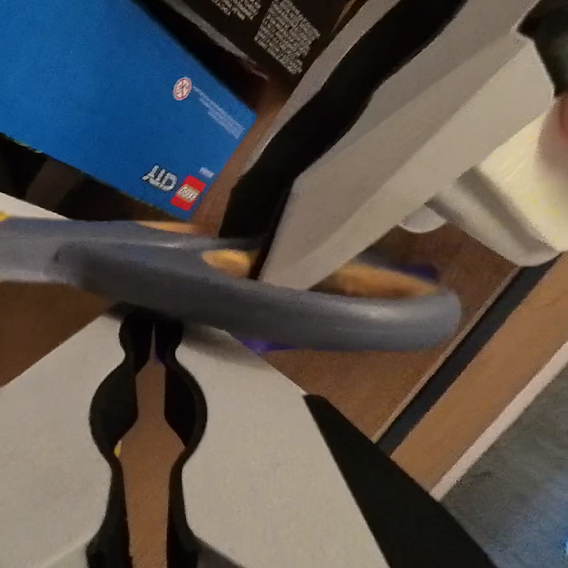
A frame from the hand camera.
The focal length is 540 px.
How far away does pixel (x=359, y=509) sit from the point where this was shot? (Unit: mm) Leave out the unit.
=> 76
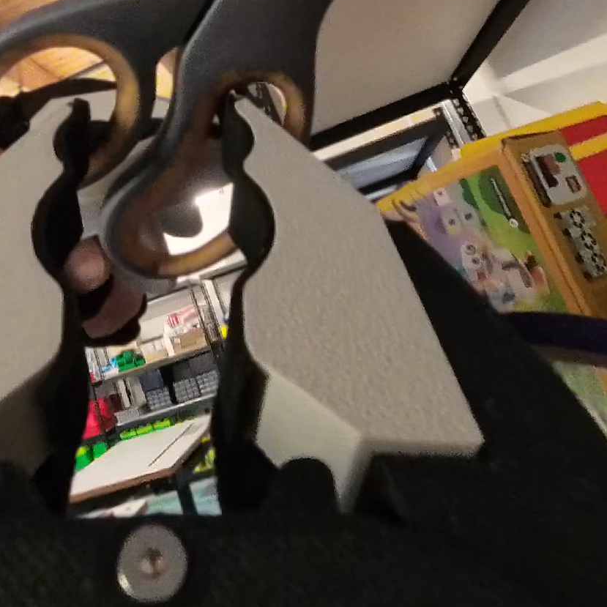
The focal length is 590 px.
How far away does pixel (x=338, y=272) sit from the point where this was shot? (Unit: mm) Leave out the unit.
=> 90
